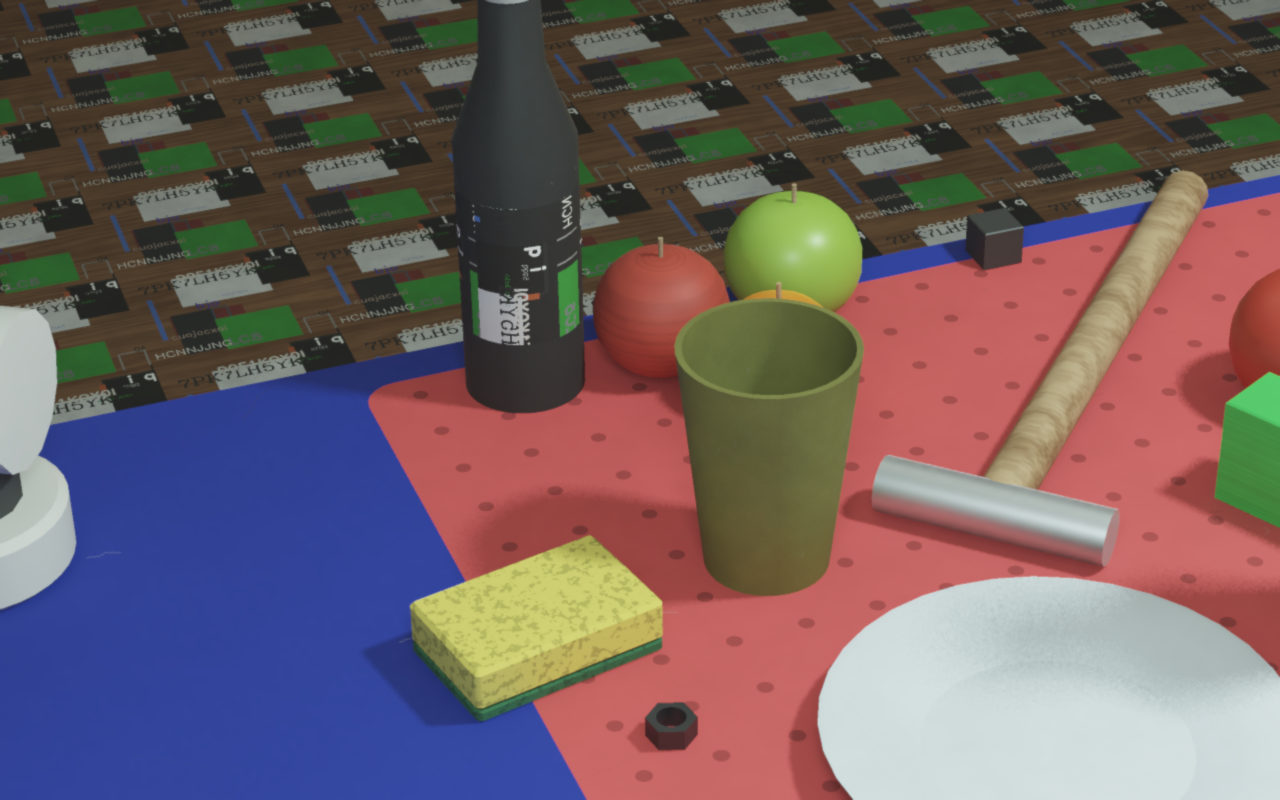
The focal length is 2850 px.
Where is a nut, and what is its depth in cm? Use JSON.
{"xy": [671, 718], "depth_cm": 119.9}
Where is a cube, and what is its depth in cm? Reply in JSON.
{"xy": [994, 239], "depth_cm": 150.2}
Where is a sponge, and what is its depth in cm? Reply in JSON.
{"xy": [536, 627], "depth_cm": 121.6}
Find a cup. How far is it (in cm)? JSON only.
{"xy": [768, 441], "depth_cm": 121.8}
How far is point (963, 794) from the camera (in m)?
1.157
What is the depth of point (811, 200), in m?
1.445
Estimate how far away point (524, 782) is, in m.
1.173
